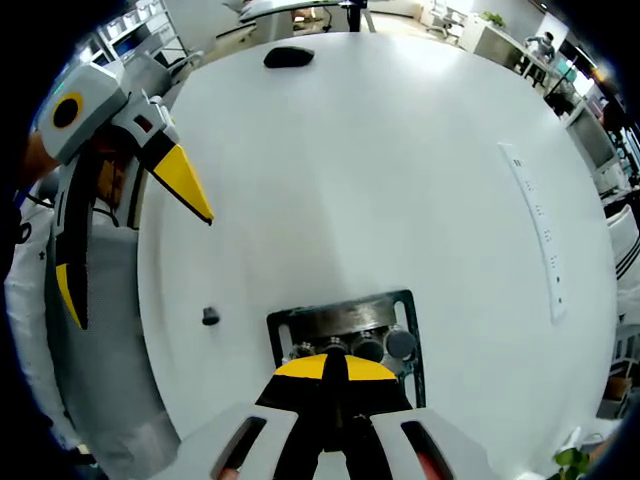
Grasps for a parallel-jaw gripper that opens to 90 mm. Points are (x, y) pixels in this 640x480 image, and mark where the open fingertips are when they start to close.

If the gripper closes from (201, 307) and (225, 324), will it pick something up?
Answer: Yes

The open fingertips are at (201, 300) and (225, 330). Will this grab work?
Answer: Yes

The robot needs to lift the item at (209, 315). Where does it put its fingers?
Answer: [[198, 297], [228, 334]]

